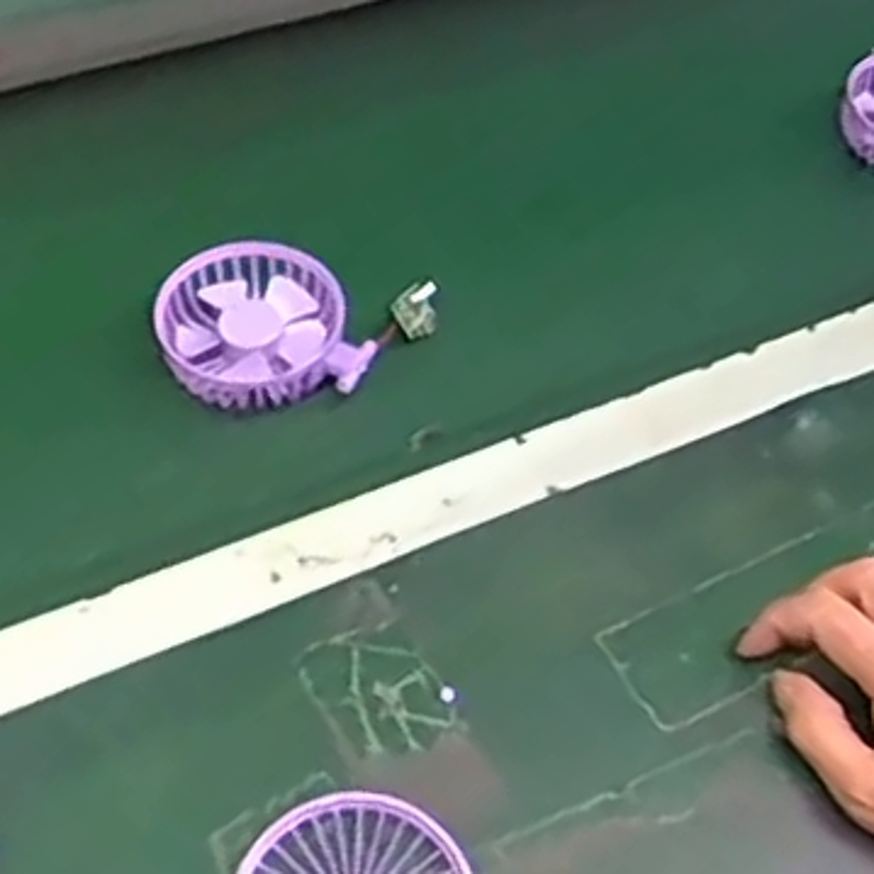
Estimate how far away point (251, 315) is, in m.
0.66
